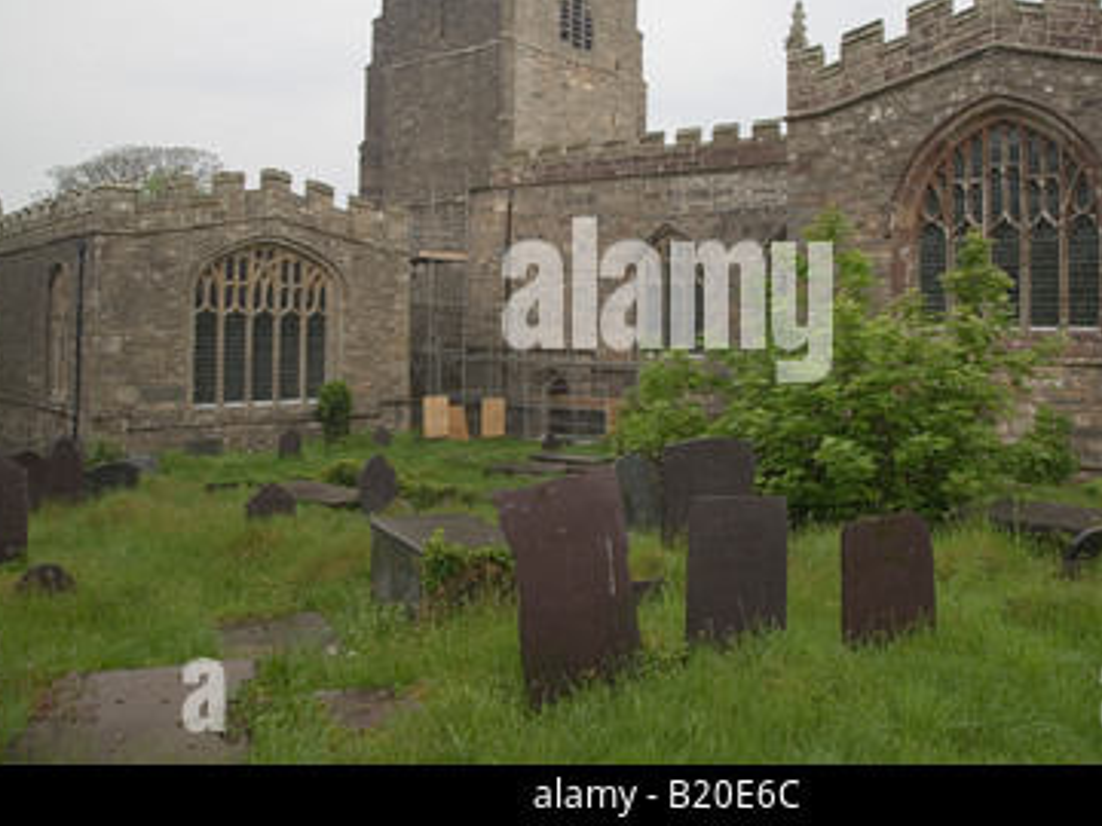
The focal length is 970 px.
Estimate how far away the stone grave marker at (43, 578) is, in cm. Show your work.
Opposite edges: (17, 583), (75, 583)
True size parallel to the image plane: about 37.8 cm
Size in the image = 75 - 17 = 58 px
Depth = focal length * true size / size in the image = 970 * 37.8 / 58 = 632.2 cm
